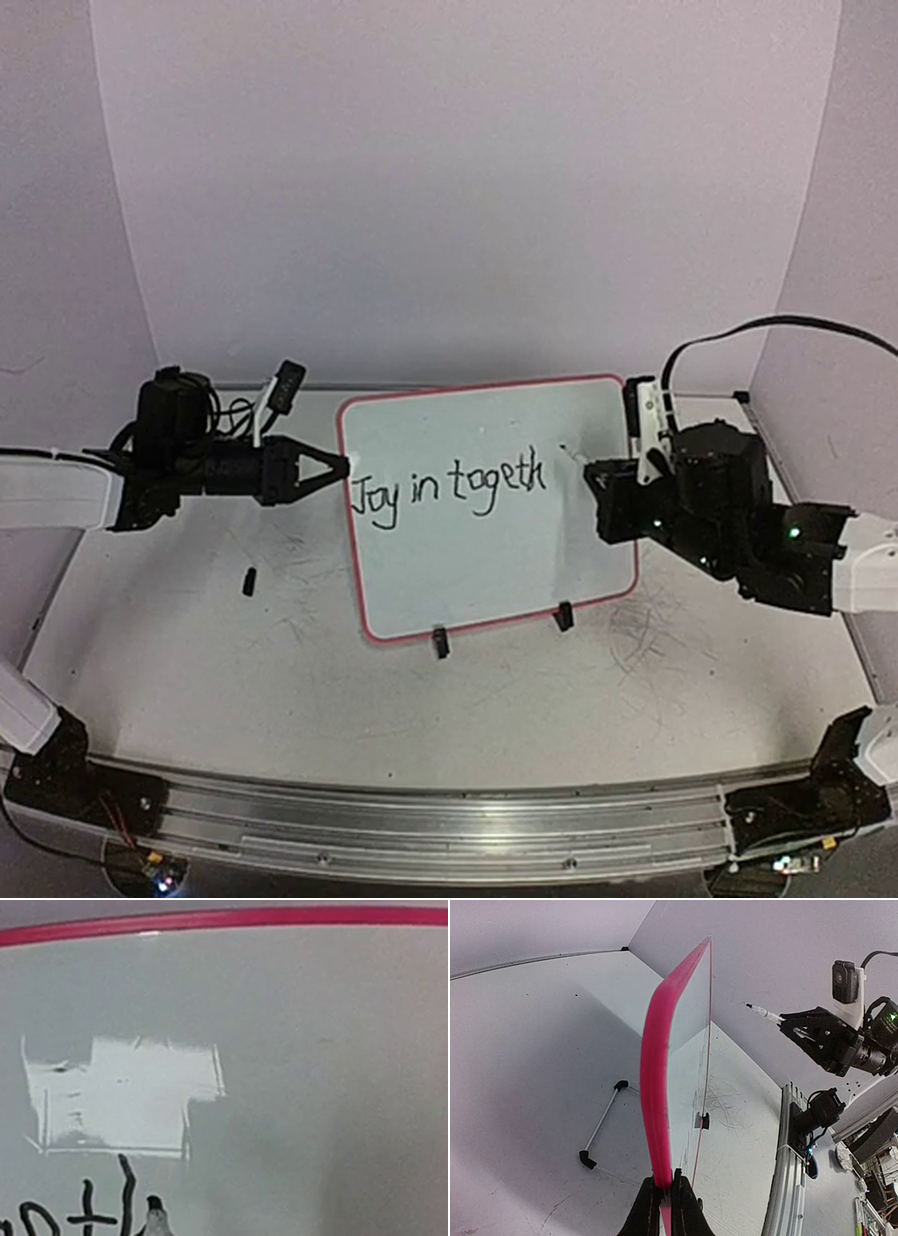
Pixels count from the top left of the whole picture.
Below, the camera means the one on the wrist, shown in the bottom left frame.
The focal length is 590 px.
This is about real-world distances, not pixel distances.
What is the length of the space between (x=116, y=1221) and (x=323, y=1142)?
0.242ft

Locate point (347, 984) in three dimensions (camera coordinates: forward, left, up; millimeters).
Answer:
(178, -38, 26)

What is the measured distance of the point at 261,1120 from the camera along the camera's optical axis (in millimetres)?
185

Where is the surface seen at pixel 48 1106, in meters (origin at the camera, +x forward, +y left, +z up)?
(0.189, 0.058, -0.012)

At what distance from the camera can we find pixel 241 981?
18.0cm

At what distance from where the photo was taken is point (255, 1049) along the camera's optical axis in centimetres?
18.2

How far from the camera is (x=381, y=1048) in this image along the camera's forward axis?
0.179m

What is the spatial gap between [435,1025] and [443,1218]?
0.063m

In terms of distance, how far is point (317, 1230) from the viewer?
0.187 meters

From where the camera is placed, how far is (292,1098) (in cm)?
18.3

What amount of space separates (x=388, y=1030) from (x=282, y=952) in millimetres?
40

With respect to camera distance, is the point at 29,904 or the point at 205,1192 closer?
the point at 205,1192

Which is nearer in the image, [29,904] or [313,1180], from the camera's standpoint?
[313,1180]

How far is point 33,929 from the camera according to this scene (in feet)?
0.592

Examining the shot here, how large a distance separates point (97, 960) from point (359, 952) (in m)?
0.081

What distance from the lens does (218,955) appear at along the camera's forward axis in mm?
180
